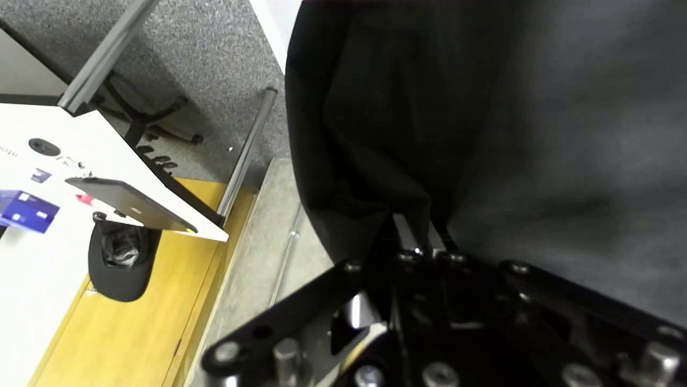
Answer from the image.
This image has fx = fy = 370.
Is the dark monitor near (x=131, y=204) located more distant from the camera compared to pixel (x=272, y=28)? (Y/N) Y
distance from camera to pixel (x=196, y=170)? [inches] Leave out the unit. 108.1
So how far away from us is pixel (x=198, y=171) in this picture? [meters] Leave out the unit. 2.763
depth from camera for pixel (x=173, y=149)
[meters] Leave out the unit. 2.527
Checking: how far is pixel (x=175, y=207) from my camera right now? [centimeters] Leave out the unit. 119.7
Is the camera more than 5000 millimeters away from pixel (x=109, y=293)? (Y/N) N
